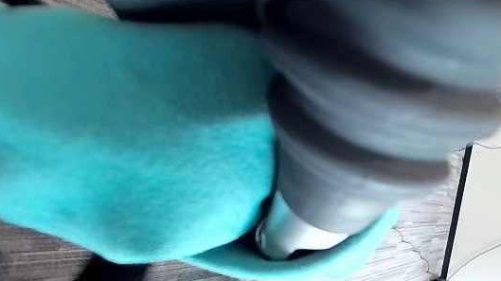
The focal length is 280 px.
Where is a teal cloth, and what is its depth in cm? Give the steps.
Pixel: (122, 145)
Opposite edges: (165, 259), (191, 24)
Span in the image = sqrt((191 - 165)**2 + (259 - 24)**2) = 236 px
Real span ~ 7.0 cm
Distance from the camera = focal length * real span / span in the image = 280 * 7.0 / 236 = 8.3 cm
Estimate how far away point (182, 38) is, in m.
0.07
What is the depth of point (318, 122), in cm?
6.1
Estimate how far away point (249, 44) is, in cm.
7.4
